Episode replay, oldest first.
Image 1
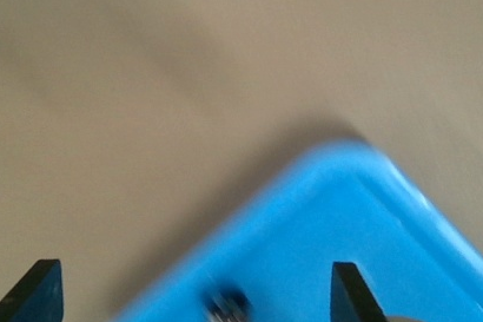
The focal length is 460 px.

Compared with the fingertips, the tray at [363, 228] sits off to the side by 10 centimeters to the right.
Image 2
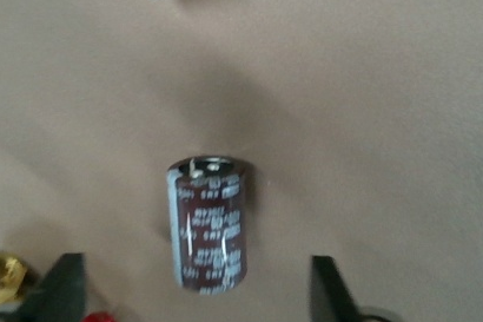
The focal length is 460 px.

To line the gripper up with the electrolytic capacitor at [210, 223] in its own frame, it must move 2 centimeters up.
